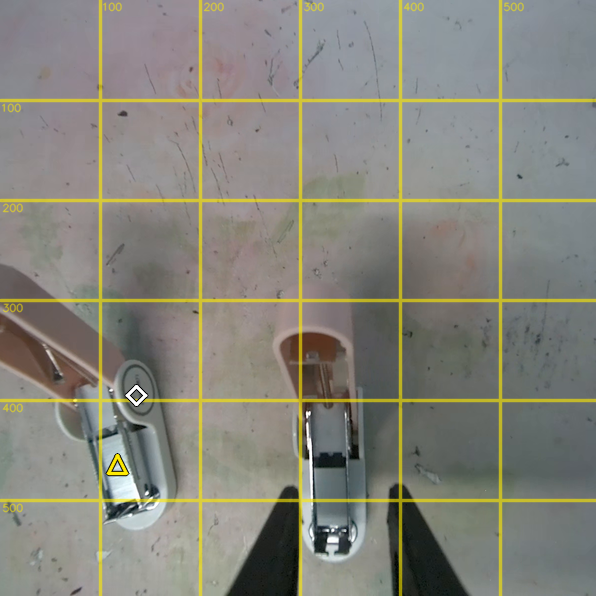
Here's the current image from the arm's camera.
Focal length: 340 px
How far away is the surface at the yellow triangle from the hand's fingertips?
102 mm
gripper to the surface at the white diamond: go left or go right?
Left
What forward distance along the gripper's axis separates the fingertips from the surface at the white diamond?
51 mm
